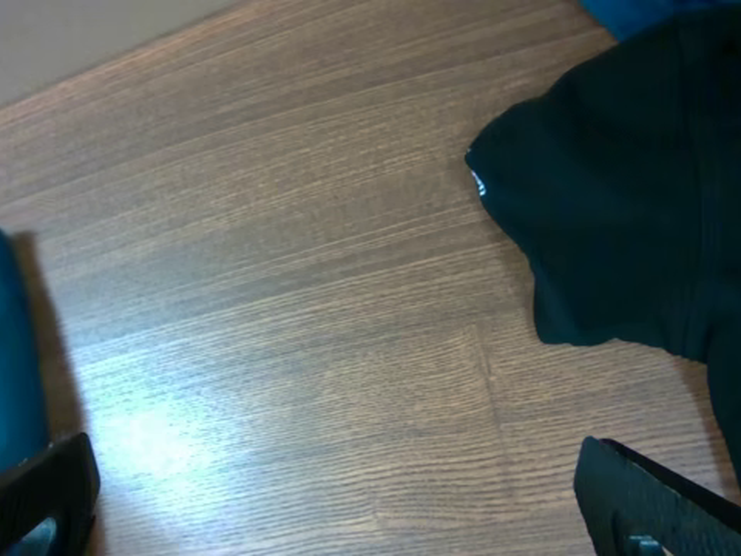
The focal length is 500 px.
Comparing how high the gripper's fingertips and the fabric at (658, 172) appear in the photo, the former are lower.
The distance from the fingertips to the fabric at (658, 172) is 9.7 inches.
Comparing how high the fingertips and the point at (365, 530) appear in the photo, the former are higher.
